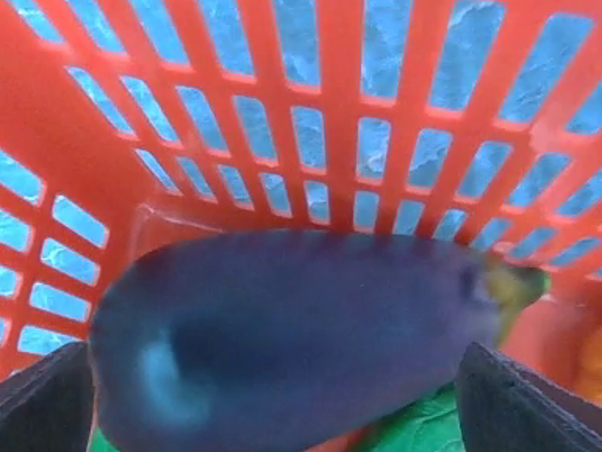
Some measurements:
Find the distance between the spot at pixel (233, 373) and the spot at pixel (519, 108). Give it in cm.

10.2 cm

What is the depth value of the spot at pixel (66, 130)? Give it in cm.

19.8 cm

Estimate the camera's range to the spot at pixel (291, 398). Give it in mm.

193 mm

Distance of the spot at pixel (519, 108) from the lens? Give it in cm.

14.6 cm

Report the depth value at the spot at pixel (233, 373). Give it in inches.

7.4 in

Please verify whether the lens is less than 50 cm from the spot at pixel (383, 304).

yes

